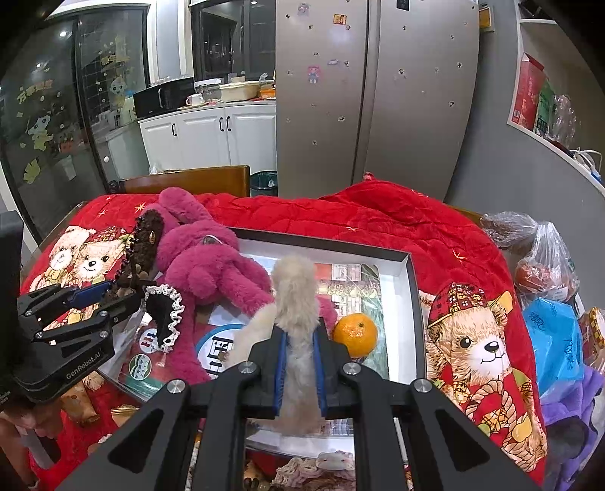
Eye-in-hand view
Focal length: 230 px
Tell me the distance from the viewpoint to the surface at [105, 300].
Answer:
165 millimeters.
How far away from the viewer does the surface at [237, 149] sit?
Answer:
1490 millimeters.
Which object, the surface at [244, 243] or the surface at [378, 88], has more distance to the camera?
Answer:
The surface at [378, 88].
How much is the distance from the surface at [237, 149] to the surface at [219, 272]?
Answer:
1569 millimeters.
